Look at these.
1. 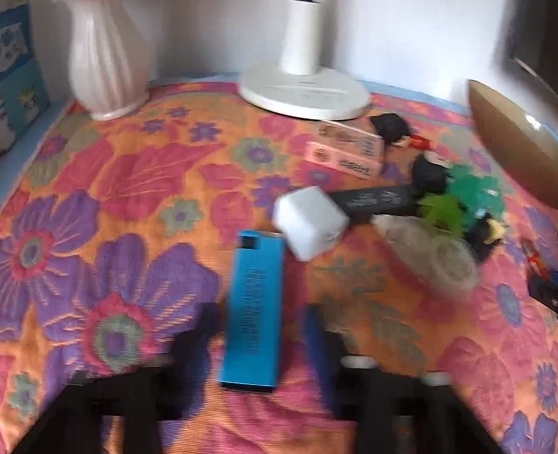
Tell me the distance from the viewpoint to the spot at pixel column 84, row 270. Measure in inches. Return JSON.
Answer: {"answer_in": 4.8}
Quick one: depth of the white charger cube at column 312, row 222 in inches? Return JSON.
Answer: {"answer_in": 5.2}
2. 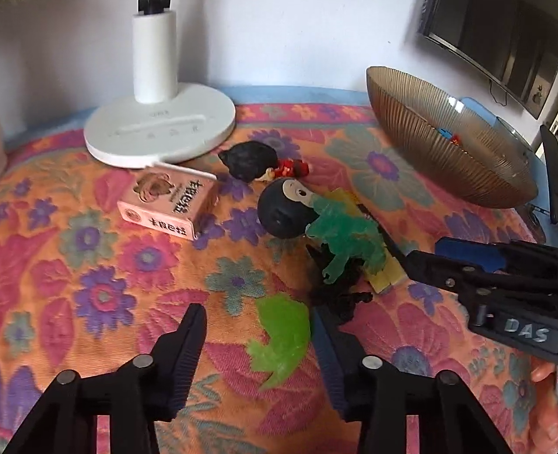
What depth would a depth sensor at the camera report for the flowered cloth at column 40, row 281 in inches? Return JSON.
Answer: {"answer_in": 4.6}
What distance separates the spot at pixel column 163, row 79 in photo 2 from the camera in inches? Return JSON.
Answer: {"answer_in": 8.9}
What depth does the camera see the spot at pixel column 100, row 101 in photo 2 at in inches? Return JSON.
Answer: {"answer_in": 10.7}
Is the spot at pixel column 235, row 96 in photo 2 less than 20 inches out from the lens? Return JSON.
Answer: {"answer": true}
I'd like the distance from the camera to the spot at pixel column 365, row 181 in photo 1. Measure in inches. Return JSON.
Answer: {"answer_in": 7.7}
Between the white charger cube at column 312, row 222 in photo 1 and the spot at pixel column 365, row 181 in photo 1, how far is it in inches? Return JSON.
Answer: {"answer_in": 3.4}
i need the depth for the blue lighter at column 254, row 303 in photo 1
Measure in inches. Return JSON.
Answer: {"answer_in": 4.5}
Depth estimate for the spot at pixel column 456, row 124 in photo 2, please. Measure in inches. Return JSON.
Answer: {"answer_in": 13.7}
